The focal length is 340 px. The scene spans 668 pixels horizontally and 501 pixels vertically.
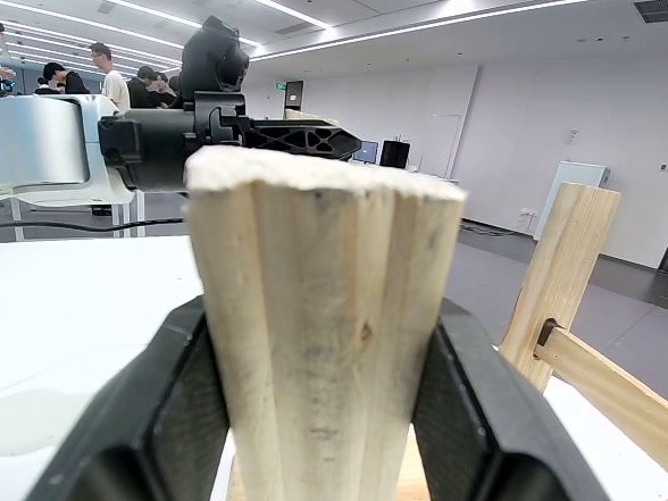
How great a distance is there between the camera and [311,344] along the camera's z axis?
2.65 inches

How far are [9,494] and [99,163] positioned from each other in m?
0.206

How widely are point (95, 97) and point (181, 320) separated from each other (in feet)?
0.709

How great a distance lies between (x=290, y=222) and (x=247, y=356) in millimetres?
29

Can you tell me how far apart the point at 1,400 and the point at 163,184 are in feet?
0.713

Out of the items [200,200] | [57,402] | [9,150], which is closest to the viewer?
[200,200]

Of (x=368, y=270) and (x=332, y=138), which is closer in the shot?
(x=368, y=270)

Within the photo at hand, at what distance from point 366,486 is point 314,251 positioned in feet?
0.221

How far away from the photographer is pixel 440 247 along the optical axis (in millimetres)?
64

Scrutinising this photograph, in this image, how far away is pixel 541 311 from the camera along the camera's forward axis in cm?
29.1

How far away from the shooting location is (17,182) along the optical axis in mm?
195

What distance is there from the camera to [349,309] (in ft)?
0.215

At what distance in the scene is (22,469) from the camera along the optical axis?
20.2cm

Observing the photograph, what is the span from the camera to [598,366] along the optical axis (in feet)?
0.832

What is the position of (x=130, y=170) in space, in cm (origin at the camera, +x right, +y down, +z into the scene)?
(-12.8, -5.0, 21.8)

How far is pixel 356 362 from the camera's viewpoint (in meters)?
0.070

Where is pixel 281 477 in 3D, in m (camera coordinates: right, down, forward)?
(-0.013, 0.055, 0.080)

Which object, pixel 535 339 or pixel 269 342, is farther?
pixel 535 339

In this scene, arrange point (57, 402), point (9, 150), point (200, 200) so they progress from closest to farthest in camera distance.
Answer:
point (200, 200) → point (9, 150) → point (57, 402)

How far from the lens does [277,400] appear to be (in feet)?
0.234

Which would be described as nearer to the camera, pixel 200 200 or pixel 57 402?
pixel 200 200

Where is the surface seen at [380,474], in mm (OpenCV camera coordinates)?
(12, 57, 85)

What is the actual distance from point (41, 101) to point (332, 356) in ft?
0.757
